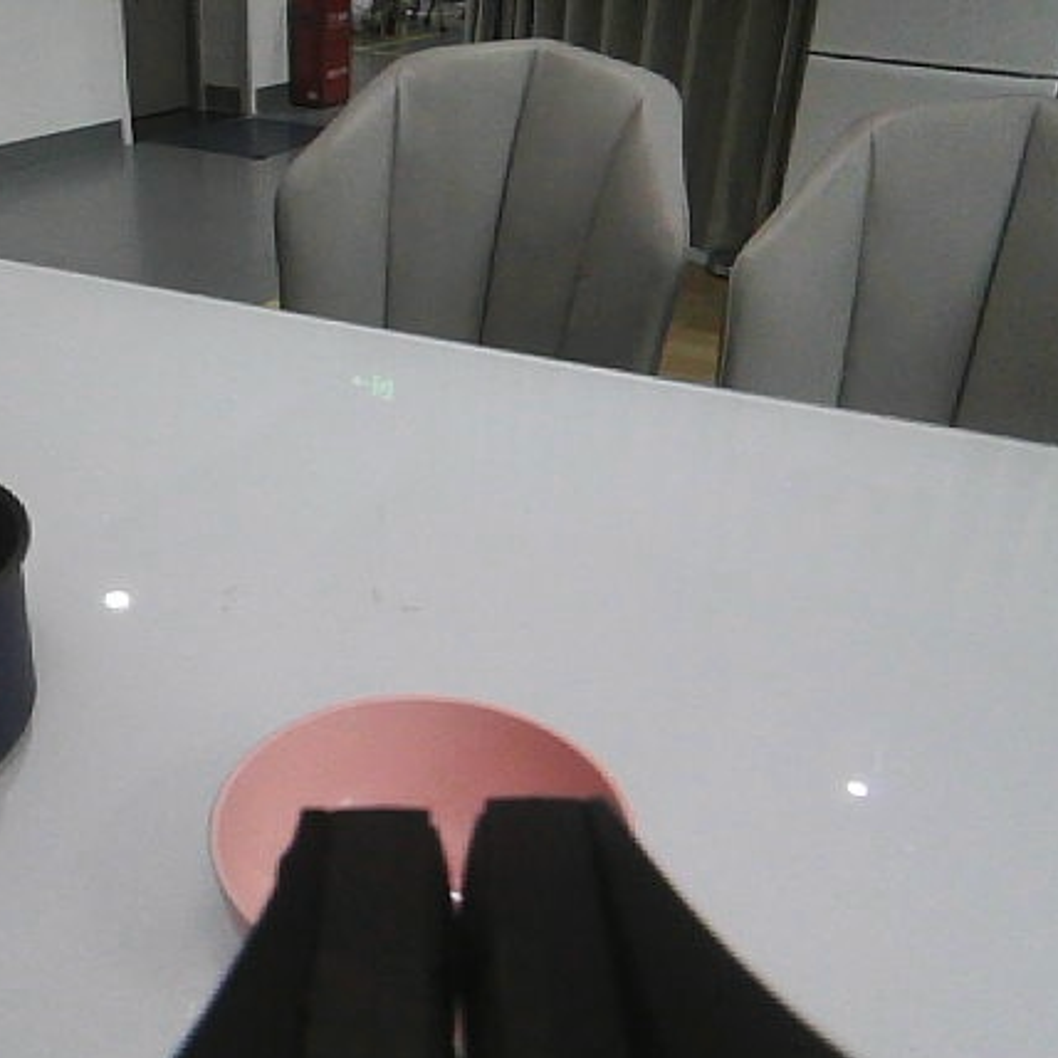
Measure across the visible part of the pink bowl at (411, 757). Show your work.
Physical span ≈ 13.2 cm
Edge pixels: (211, 828), (596, 764)
Span in the image = √((596 - 211)² + (828 - 764)²) = 390 px
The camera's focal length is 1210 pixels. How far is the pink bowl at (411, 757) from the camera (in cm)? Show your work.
Depth = focal length × physical span / span in the image = 1210 × 13.2 / 390 = 41.0 cm
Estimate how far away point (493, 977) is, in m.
0.091
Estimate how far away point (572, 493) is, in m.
0.732
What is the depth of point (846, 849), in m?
0.469
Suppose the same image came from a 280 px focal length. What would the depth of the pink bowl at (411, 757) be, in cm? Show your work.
Depth = focal length × physical span / span in the image = 280 × 13.2 / 390 = 9.5 cm
